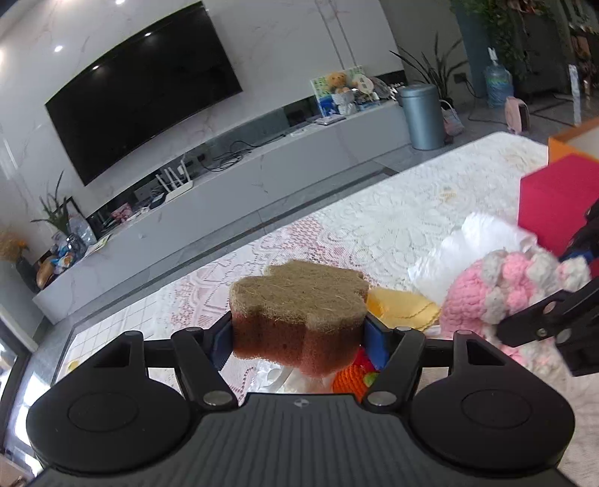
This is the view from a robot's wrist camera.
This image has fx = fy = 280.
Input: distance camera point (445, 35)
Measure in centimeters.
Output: 154.4 centimeters.
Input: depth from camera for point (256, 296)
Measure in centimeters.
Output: 13.1 centimeters.
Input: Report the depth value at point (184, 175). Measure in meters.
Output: 1.633 meters.
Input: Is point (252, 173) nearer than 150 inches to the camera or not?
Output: Yes.
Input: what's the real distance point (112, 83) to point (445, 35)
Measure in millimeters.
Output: 2479 millimeters.
